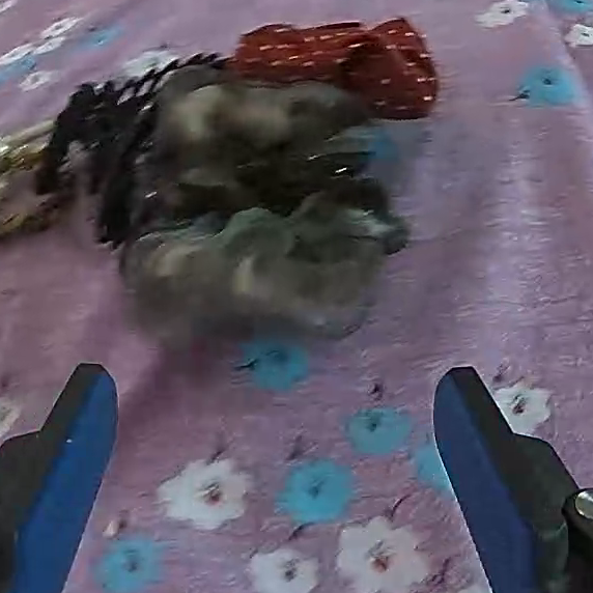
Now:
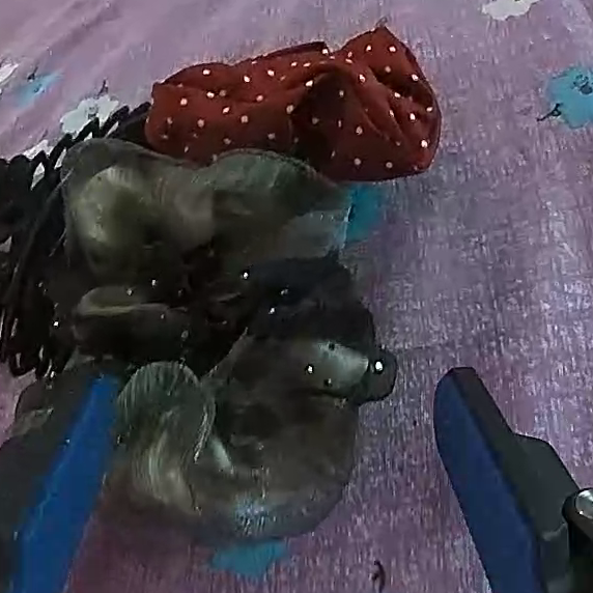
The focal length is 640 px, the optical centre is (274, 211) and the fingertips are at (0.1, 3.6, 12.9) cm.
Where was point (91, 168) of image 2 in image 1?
[192, 84]
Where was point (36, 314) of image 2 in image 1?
[130, 191]
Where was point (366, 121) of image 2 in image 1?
[390, 76]
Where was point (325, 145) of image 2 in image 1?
[359, 90]
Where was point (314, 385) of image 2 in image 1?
[356, 231]
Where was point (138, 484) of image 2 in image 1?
[223, 290]
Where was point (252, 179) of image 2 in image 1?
[320, 98]
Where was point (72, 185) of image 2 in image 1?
[172, 96]
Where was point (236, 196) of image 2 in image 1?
[309, 108]
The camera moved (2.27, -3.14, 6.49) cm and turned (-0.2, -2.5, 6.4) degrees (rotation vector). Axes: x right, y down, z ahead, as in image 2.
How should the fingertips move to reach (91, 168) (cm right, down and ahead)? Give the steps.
Match in image 1: (192, 84)
Lens distortion: small
Without the rotation = (192, 84) rotated by (0.2, 2.5, -6.4) degrees = (206, 91)
Parallax in x = 206 − 91 = 115 px
Pixels from centre = 206 − 274 = -68 px
Depth = (focal length × move right − pixels from centre × move ahead) ÷ parallax = (640 × 2.27 − (-68) × 6.49) ÷ 115 = (1452.8 − (-441.32)) ÷ 115 = 1894.12 ÷ 115 = 16.5 cm
Right of the camera = (x − centre x) × depth ÷ focal length = (91 − 274) × 16.5 ÷ 640 = -4.7 cm
Down from the camera = (y − centre y) × depth ÷ focal length = (168 − 211) × 16.5 ÷ 640 = -1.1 cm
Offset = (right, down, depth) − fingertips = (-4.7, -1.1, 16.5) − (0.1, 3.6, 12.9) = (-4.8, -4.7, 3.6) cm
If I closed now, would that point be between the fingertips? no
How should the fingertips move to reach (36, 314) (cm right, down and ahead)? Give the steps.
Match in image 1: (130, 191)
Lens distortion: too large to triangulate
Depth by eye ≈ 17.8 cm
Right of the camera ≈ -7.0 cm
Down from the camera ≈ 3.0 cm
Offset = (right, down, depth) − fingertips = (-7.0, 3.0, 17.8) − (0.1, 3.6, 12.9) = (-7.1, -0.6, 4.9) cm
If I closed now, would that point be between the fingertips? no
